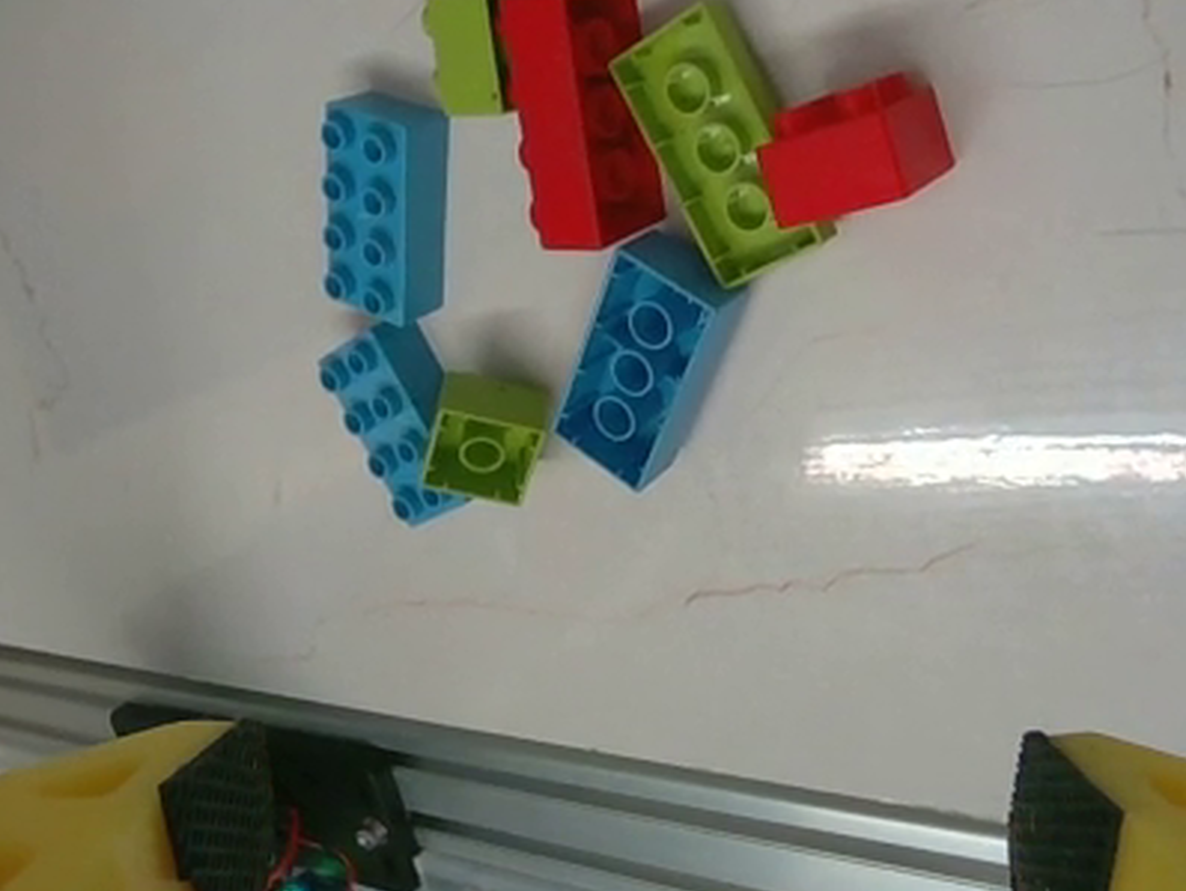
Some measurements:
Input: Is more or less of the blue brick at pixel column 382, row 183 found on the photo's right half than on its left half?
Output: less
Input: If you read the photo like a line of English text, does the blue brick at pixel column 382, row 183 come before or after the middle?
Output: before
